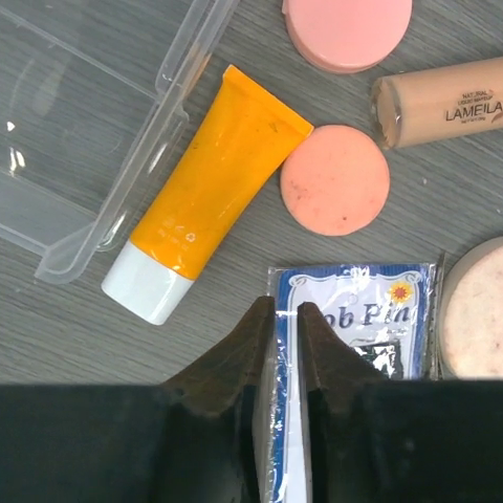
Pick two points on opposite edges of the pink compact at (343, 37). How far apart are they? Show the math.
Real span ~ 4.9 cm
Edge pixels: (290, 37), (401, 37)
Span in pixels = 401 - 290 = 111 px
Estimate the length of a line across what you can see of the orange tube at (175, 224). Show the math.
Real span ~ 11.6 cm
Edge pixels: (118, 301), (272, 95)
Span in pixels = sqrt((272 - 118)**2 + (301 - 95)**2) = 257 px
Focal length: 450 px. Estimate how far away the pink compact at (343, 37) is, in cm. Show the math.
Distance = focal length * real span / span in pixels = 450 * 4.9 / 111 = 19.9 cm
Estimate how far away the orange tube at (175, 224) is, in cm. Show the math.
Distance = focal length * real span / span in pixels = 450 * 11.6 / 257 = 20.3 cm
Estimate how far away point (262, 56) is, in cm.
20.8
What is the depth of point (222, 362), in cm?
9.2
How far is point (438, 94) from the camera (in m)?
0.192
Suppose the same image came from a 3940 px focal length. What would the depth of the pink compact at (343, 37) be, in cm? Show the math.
Distance = focal length * real span / span in pixels = 3940 * 4.9 / 111 = 173.9 cm
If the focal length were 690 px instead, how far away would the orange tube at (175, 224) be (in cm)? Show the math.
Distance = focal length * real span / span in pixels = 690 * 11.6 / 257 = 31.1 cm
